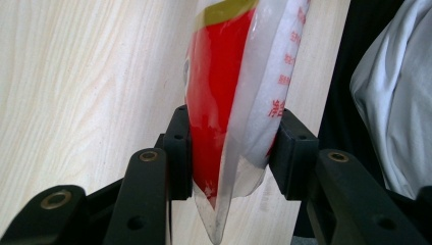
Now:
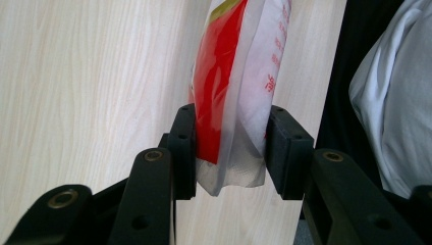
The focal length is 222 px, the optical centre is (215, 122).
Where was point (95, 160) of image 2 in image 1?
[33, 139]
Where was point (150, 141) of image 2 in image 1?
[111, 118]
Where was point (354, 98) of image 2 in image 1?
[357, 90]
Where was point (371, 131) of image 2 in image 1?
[377, 125]
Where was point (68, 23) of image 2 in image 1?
out of view
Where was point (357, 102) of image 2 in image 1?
[360, 94]
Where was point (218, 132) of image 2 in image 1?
moved
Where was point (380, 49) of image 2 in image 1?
[388, 38]
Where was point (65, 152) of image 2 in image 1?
out of view
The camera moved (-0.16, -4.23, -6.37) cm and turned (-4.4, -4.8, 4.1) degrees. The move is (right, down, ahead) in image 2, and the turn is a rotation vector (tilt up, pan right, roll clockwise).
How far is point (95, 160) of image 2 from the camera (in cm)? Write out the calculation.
In image 1: (33, 139)
Lens distortion: small
Corrected for the turn = (33, 139) rotated by (4.4, 4.8, -4.1) degrees = (64, 133)
Parallax in x = 64 − 95 = -31 px
Pixels from centre = 64 − 215 = -151 px
Depth = (focal length × move right − pixels from centre × move ahead) / parallax = (222 × (-0.16) − (-151) × (-6.37)) / (-31) = (-35.52 − 961.87) / (-31) = -997.39 / (-31) = 32.2 cm
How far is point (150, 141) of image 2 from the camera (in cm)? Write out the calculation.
In image 1: (111, 118)
Lens distortion: small
Corrected for the turn = (111, 118) rotated by (4.4, 4.8, -4.1) degrees = (132, 108)
Parallax in y = 108 − 141 = -33 px
Pixels from centre = 108 − 122 = -14 px
Depth = (focal length × move down − pixels from centre × move ahead) / parallax = (222 × (-4.23) − (-14) × (-6.37)) / (-33) = (-939.06 − 89.18) / (-33) = -1028.24 / (-33) = 31.2 cm
